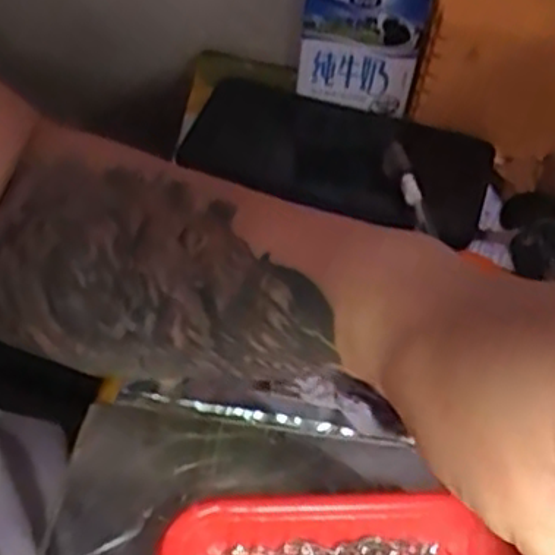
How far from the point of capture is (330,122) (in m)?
0.503

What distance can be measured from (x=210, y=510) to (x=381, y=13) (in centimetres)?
29.1

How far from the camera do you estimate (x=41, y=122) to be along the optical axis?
15.71 inches

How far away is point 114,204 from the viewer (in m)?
0.340

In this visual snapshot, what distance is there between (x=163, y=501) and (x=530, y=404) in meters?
0.172

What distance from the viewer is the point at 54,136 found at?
0.388 metres

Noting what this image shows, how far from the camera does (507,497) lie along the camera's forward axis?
0.736 ft

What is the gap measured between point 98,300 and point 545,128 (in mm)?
299

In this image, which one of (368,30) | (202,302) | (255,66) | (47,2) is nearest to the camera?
(202,302)

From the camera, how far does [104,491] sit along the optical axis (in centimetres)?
33.2

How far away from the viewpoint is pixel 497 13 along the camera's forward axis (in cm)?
65.9

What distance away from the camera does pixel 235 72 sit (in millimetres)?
545

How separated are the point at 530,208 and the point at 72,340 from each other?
25.4 cm

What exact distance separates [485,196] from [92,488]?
272mm

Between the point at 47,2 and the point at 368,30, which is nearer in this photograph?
the point at 368,30

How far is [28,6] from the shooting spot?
0.614m

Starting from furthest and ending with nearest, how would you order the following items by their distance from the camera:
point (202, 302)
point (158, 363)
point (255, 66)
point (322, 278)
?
1. point (255, 66)
2. point (158, 363)
3. point (202, 302)
4. point (322, 278)

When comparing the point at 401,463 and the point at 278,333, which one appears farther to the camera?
the point at 401,463

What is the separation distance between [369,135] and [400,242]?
210 millimetres

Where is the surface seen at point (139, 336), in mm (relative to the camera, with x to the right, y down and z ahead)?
(-54, 23, 333)

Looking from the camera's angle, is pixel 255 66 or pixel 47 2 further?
pixel 47 2

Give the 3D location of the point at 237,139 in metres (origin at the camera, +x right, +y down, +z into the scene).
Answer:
(-0.026, -0.091, 0.555)

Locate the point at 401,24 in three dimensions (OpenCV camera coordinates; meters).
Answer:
(0.070, -0.142, 0.469)
